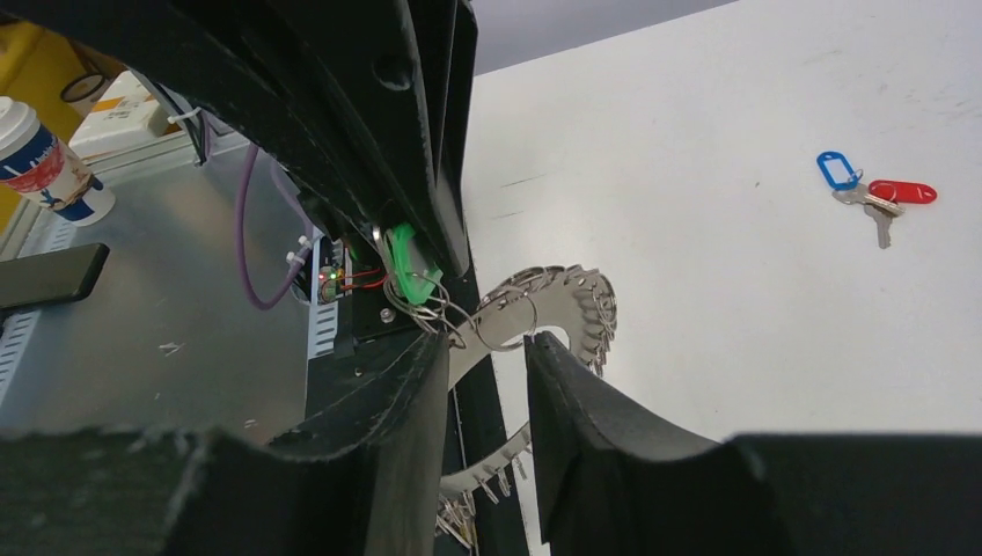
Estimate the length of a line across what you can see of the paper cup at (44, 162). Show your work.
True size ~ 7.3 cm
Endpoints: (16, 190), (64, 144)
Apparent size = sqrt((64 - 16)**2 + (190 - 144)**2) = 66 px
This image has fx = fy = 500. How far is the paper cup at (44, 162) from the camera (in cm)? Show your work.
Distance = focal length * true size / apparent size = 500 * 7.3 / 66 = 55.3 cm
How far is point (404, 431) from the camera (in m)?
0.08
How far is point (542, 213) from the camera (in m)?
0.49
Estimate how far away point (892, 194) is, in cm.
41.4
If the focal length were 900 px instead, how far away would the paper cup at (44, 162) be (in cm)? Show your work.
Distance = focal length * true size / apparent size = 900 * 7.3 / 66 = 99.5 cm
